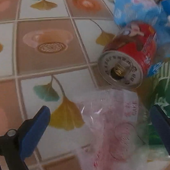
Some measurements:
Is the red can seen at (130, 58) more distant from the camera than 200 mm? no
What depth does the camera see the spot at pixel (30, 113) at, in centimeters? roughly 14.0 cm
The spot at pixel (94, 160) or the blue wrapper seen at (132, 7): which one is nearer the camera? the spot at pixel (94, 160)
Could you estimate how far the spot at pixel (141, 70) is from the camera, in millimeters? roughly 136 mm
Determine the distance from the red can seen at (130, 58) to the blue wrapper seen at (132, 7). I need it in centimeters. roughly 12.1 cm
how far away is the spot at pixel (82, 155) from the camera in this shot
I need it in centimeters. roughly 13.8 cm
